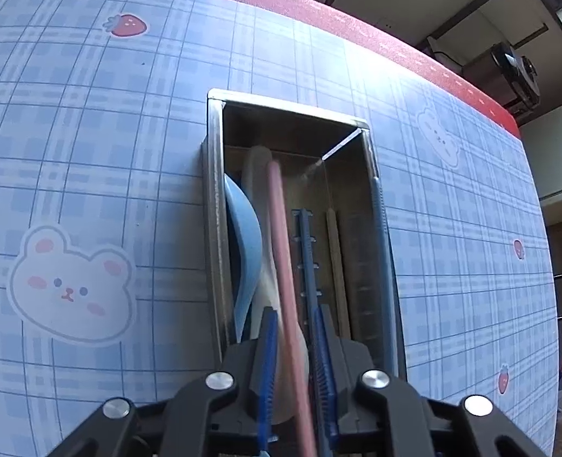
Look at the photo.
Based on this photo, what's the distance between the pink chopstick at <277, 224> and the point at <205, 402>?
About 112 mm.
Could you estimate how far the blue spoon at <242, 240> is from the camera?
Close to 144 mm.
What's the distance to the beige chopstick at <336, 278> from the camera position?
Maybe 198 mm.
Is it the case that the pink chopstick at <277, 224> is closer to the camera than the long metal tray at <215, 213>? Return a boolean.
false
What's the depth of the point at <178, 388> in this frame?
Roughly 146 mm.
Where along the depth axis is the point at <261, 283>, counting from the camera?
It's roughly 155 mm from the lens.
